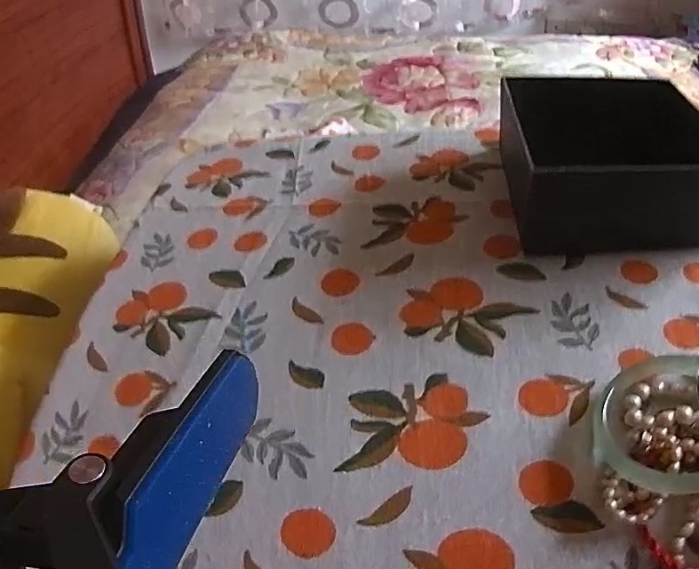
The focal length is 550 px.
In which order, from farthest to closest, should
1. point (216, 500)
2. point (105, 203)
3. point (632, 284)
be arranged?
point (105, 203), point (632, 284), point (216, 500)

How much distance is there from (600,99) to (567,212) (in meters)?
0.131

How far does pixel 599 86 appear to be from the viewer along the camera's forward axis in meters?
0.330

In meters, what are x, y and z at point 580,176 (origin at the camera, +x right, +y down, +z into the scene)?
(0.113, -0.052, 0.248)

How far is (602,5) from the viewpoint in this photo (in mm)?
1816

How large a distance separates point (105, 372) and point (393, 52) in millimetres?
1224

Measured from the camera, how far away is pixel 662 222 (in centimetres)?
26.1

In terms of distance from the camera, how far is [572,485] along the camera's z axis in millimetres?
191

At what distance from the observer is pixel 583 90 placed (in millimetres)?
334

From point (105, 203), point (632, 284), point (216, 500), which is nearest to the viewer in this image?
point (216, 500)

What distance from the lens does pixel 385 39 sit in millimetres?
1363

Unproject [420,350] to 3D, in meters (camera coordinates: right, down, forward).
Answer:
(0.033, 0.031, 0.255)

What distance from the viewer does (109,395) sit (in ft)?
0.842

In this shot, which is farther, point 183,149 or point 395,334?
point 183,149

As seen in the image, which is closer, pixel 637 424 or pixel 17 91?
pixel 637 424

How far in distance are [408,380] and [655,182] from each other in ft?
0.524

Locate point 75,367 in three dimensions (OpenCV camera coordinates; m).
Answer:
(-0.152, 0.049, 0.271)

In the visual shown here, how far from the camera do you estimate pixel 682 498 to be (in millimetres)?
173

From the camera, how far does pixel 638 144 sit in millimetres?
344

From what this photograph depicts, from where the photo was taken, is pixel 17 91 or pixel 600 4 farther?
pixel 600 4

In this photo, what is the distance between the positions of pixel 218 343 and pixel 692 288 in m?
0.251

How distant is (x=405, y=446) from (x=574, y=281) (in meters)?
0.129

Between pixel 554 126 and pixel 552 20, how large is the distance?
194.7 cm
